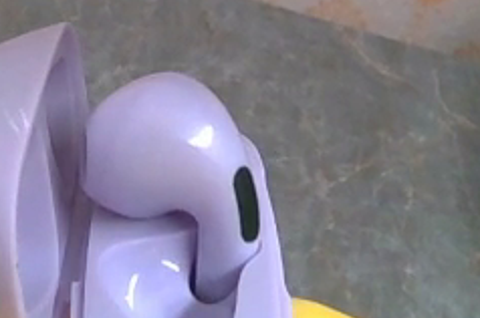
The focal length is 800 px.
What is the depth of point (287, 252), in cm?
47.5
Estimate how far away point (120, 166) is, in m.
0.079
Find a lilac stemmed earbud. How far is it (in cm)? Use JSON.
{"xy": [164, 139], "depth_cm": 7.8}
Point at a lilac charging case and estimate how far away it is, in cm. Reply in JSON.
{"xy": [3, 246], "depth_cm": 6.6}
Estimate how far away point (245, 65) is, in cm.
63.0
